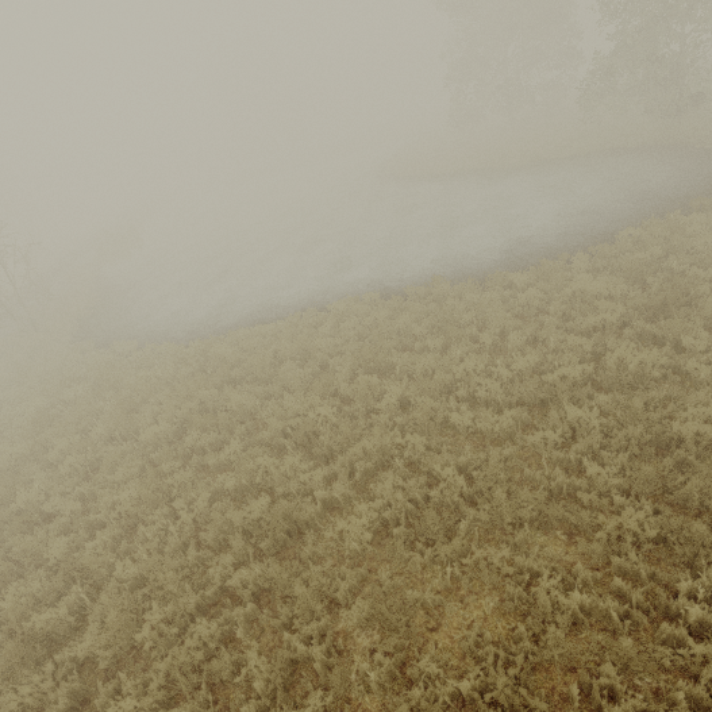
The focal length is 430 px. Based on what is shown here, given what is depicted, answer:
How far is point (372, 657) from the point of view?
188 inches

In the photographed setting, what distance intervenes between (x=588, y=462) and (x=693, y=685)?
101 inches

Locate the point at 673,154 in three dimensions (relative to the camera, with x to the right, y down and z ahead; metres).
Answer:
(13.21, -8.33, 18.50)

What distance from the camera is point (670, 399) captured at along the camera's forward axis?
695 cm

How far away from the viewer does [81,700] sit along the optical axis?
5212 millimetres

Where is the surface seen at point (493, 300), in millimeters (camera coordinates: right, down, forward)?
(3360, -1331, 10636)

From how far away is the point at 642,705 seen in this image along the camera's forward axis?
3.60m

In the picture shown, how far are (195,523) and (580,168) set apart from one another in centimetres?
2218

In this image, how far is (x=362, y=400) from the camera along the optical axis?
874 cm

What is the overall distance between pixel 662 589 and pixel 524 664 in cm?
163

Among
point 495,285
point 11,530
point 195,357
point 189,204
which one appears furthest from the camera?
point 189,204

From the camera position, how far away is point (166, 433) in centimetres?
956

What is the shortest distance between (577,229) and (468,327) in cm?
751

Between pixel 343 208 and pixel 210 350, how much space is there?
18735mm

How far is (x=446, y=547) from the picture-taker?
5.29 metres

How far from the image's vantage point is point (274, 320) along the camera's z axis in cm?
1458

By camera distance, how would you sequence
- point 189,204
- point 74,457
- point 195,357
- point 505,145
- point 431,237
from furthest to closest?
point 189,204
point 505,145
point 431,237
point 195,357
point 74,457

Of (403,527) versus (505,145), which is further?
(505,145)

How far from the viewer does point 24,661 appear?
5453 mm

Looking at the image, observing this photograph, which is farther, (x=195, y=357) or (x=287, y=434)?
(x=195, y=357)

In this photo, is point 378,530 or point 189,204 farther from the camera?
point 189,204

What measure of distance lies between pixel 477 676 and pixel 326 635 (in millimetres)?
1812
